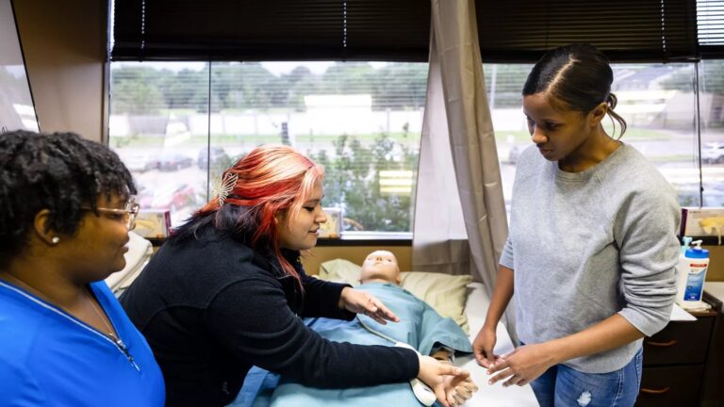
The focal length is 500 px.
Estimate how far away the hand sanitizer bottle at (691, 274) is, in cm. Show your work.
Edges: (697, 240), (691, 310)
Physical size ≈ 28.1 cm
Apparent size = √((697 − 691)² + (310 − 240)²) = 70 px
Depth = focal length × physical size / apparent size = 500 × 28.1 / 70 = 200.7 cm
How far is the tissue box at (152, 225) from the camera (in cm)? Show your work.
Edges: (135, 224), (171, 224)
Physical size ≈ 17.3 cm
Apparent size = 171 − 135 = 36 px
Depth = focal length × physical size / apparent size = 500 × 17.3 / 36 = 240.3 cm
